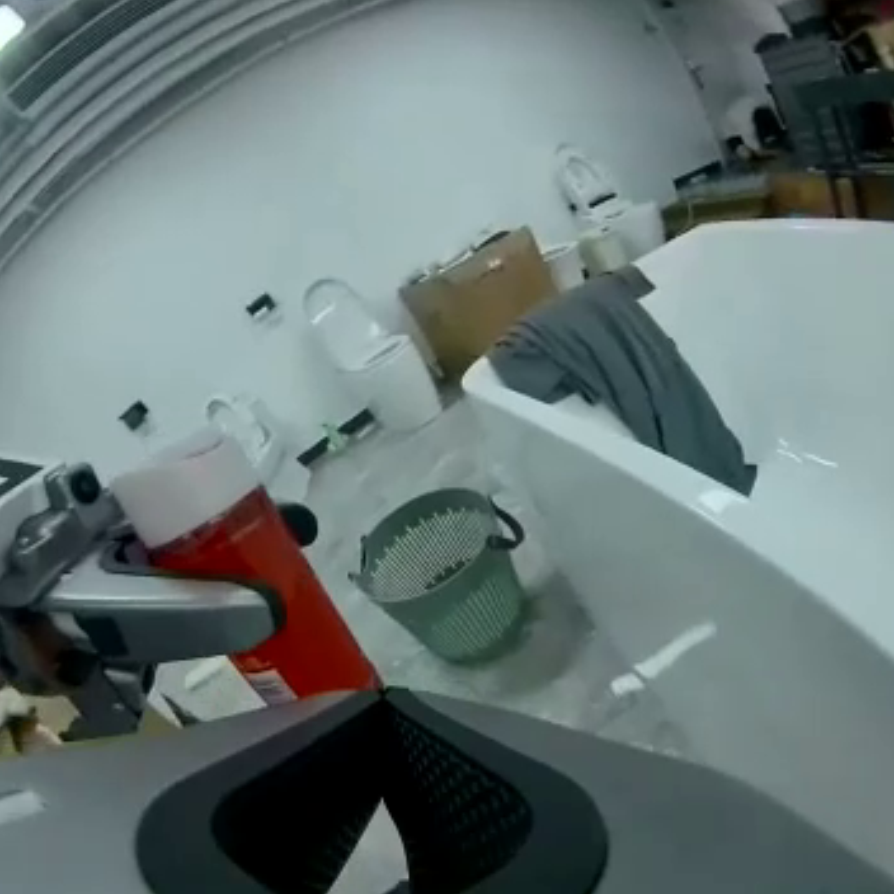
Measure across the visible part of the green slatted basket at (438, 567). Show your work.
Actual size ≈ 42.3 cm
Opposite edges: (389, 513), (522, 627)
Size in the image = √((522 − 389)² + (627 − 513)²) = 175 px
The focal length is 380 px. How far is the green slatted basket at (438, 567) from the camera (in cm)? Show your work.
Distance = focal length × actual size / size in the image = 380 × 42.3 / 175 = 91.9 cm
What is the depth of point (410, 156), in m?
1.974
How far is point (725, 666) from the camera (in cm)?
27.3
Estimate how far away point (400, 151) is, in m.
1.948
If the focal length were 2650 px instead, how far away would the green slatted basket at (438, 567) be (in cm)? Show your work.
Distance = focal length × actual size / size in the image = 2650 × 42.3 / 175 = 640.5 cm
